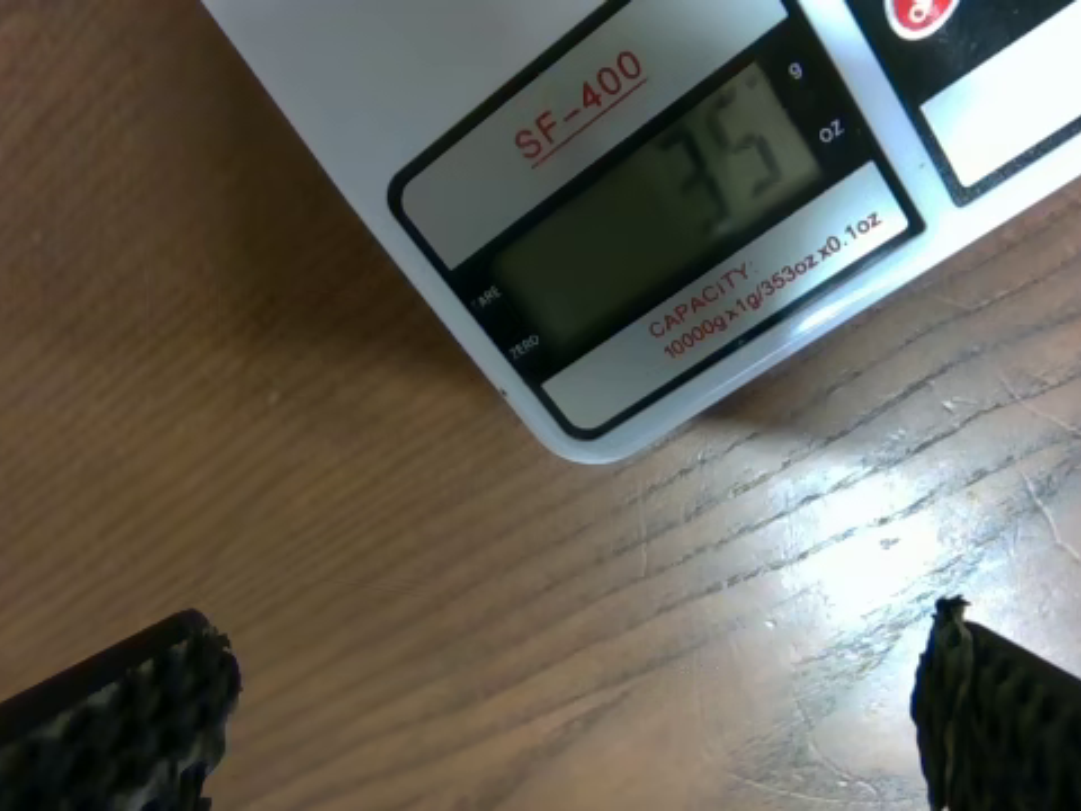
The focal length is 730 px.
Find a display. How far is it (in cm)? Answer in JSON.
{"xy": [726, 165], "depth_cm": 11.3}
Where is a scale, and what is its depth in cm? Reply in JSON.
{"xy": [651, 179], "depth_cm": 11.4}
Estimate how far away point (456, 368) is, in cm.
14.8
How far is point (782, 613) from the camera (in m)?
0.153
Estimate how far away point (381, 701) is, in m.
0.173
